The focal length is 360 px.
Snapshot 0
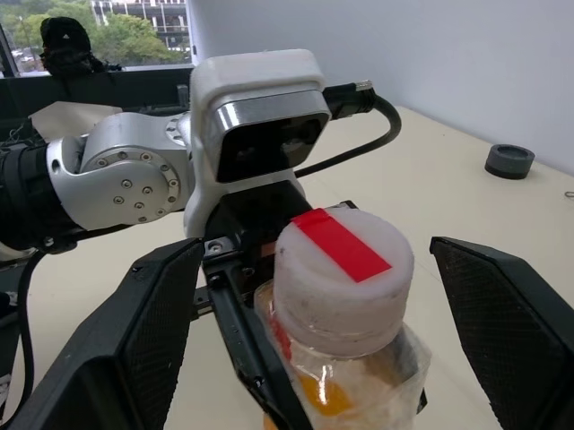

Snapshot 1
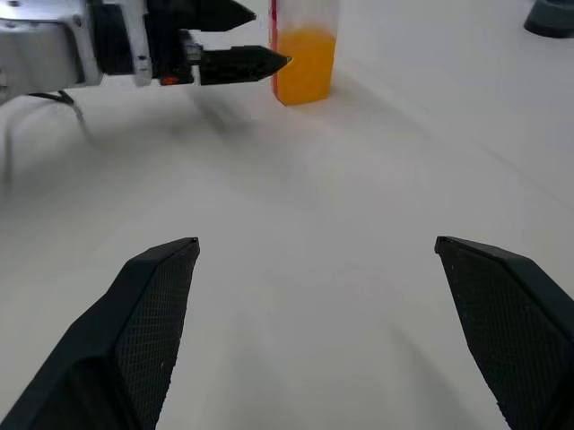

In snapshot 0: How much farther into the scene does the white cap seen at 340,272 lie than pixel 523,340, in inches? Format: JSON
{"estimate_in": 0.9}
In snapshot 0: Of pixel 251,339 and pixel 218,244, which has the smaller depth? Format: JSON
{"estimate": "pixel 251,339"}
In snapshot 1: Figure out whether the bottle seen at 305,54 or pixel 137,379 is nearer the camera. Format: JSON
{"estimate": "pixel 137,379"}
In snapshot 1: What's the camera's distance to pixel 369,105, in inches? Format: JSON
{"estimate_in": 13.5}
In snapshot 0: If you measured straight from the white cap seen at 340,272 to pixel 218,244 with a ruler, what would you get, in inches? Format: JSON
{"estimate_in": 3.0}
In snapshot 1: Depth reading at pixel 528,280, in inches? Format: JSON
{"estimate_in": 2.8}
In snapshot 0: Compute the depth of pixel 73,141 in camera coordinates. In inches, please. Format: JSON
{"estimate_in": 8.0}
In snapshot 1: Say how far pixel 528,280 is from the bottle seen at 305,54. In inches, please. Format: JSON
{"estimate_in": 11.3}
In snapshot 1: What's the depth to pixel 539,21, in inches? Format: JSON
{"estimate_in": 17.8}
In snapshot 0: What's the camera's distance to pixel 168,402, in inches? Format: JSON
{"estimate_in": 2.9}
